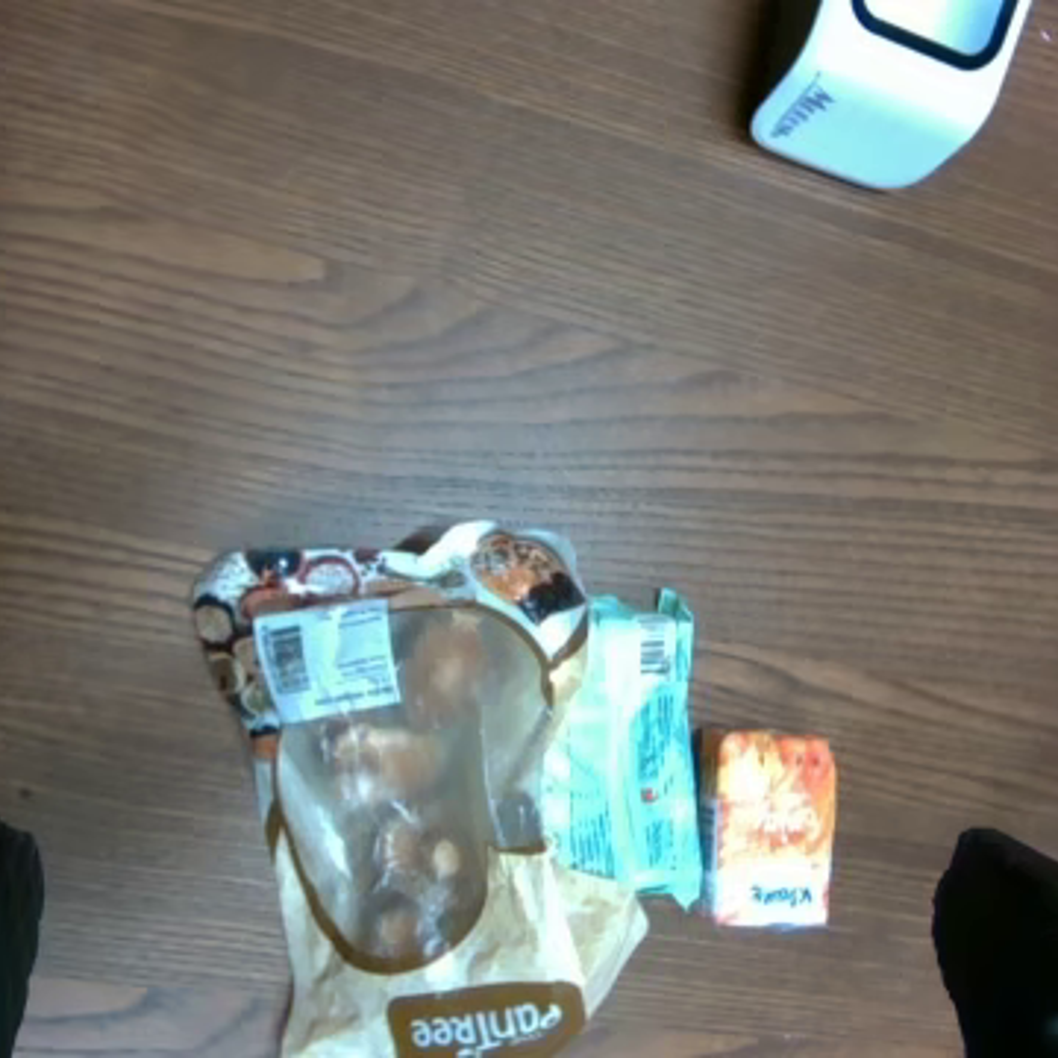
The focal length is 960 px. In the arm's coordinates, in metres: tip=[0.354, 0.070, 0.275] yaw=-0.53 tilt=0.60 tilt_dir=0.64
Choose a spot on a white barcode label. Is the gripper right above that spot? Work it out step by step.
White barcode label: pixel (321, 648)
Spot straight below the gripper: (291, 689)
Offset right in the image ≈ 0.010 m
Offset up in the image ≈ 0.015 m
Image right, in the arm's axes = (cos(yaw), sin(yaw)) = (cos(-0.53), sin(-0.53)) = (0.863, -0.506)
Image up, in the arm's axes = (-sin(yaw), cos(yaw)) = (0.506, 0.863)
Move = offset right · image right + offset up · image up = 0.010 · (0.863, -0.506) + 0.015 · (0.506, 0.863) = (0.016, 0.008) m
Target = tip + move = (0.354, 0.070) + (0.016, 0.008) = (0.370, 0.078) m
Distance to move = √(0.016² + 0.008²) = 0.018 m
Lined up (within 0.02 m)? 0.018 < 0.02, so yes
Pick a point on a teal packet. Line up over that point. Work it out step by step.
Teal packet: pixel (615, 774)
Spot straight below the gripper: (291, 689)
Offset right in the image ≈ 0.125 m
Offset up in the image ≈ -0.033 m
Image right, in the arm's axes = (cos(yaw), sin(yaw)) = (cos(-0.53), sin(-0.53)) = (0.863, -0.506)
Image up, in the arm's axes = (-sin(yaw), cos(yaw)) = (0.506, 0.863)
Move = offset right · image right + offset up · image up = 0.125 · (0.863, -0.506) + (-0.033) · (0.506, 0.863) = (0.091, -0.092) m
Target = tip + move = (0.354, 0.070) + (0.091, -0.092) = (0.445, -0.022) m
Distance to move = √(0.091² + (-0.092)²) = 0.129 m
Lined up to begin with (within 0.02 m)? 0.129 ≥ 0.02, so no
